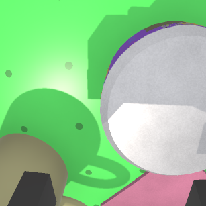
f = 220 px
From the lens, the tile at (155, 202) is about 17.0 centimetres away.
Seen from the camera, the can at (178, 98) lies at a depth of 9.6 centimetres.
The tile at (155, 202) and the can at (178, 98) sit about 11.4 centimetres from each other.
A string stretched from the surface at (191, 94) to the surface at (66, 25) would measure 7.8 centimetres.
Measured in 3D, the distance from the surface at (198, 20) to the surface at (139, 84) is 5.7 centimetres.
